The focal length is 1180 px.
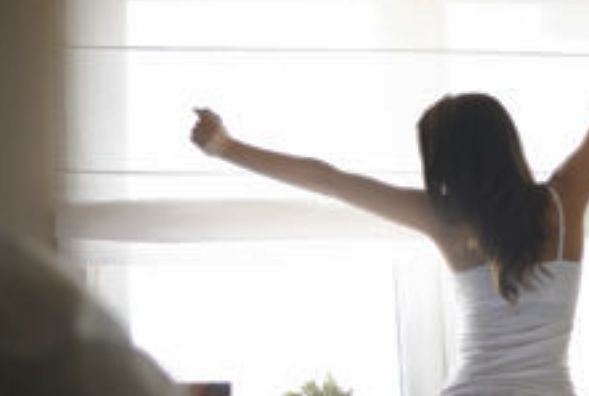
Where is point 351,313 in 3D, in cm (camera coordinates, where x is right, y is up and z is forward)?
(14, -29, 296)

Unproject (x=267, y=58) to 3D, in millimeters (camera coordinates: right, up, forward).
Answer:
(-64, 337, 2873)

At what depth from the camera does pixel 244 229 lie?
2.70 metres

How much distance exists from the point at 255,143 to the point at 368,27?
430 mm

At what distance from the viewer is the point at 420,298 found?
2938 mm

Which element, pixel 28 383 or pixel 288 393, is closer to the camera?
pixel 28 383

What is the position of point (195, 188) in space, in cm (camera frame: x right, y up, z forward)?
(-23, 2, 273)

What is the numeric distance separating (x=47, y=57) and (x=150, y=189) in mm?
430

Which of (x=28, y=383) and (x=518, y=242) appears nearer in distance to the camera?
(x=28, y=383)

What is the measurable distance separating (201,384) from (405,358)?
549 millimetres

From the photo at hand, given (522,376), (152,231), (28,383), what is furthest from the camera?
(152,231)

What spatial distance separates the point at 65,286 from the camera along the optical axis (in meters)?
0.80

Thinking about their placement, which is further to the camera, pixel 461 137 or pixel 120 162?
pixel 120 162

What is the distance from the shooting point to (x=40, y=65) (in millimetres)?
2854

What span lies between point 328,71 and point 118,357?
214 cm

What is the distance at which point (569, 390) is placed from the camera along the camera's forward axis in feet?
6.69

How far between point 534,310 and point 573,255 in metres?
0.13

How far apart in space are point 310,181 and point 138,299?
0.73 metres

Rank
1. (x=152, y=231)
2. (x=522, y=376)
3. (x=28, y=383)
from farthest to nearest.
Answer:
1. (x=152, y=231)
2. (x=522, y=376)
3. (x=28, y=383)

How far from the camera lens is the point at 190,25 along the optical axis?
290cm

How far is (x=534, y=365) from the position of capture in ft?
6.57

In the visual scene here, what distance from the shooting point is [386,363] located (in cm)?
294

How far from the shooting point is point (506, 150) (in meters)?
2.08
